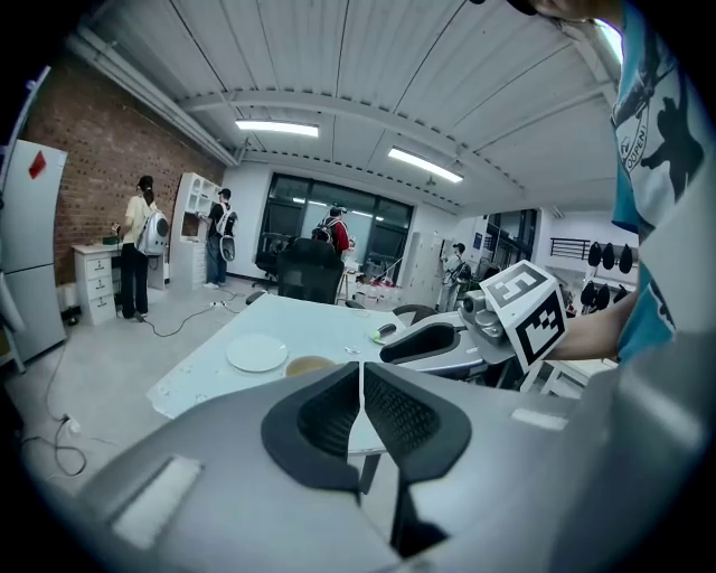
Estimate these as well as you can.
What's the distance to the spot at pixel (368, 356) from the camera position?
490 mm
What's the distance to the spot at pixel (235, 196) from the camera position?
2987 mm
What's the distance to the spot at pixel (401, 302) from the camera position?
3815 mm
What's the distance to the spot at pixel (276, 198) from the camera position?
3479 mm
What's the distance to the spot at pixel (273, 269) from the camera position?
3104 mm
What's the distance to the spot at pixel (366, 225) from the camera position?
3979 mm
